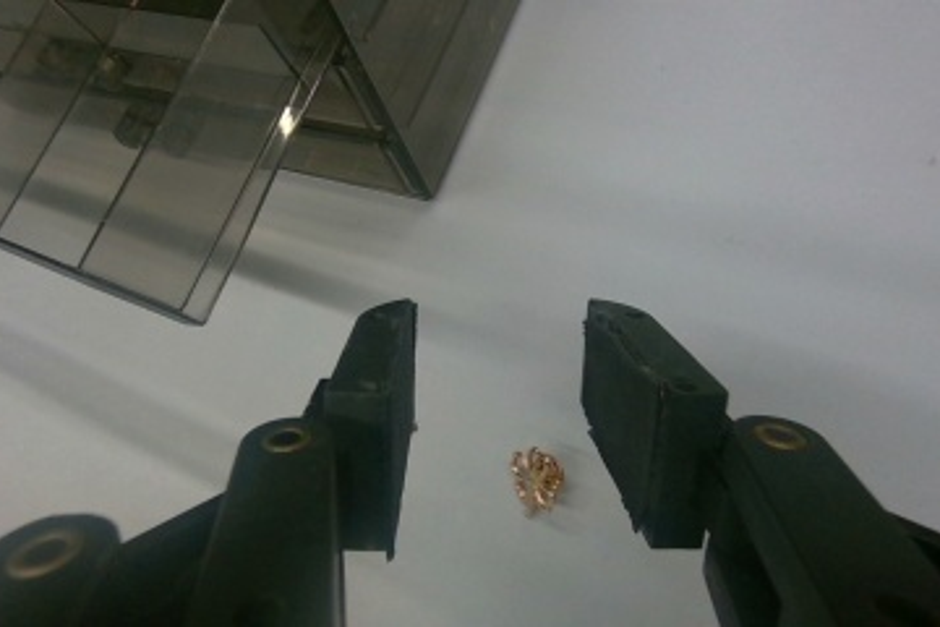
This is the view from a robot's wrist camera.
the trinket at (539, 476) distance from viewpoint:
0.153 metres
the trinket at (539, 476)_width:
0.014 metres
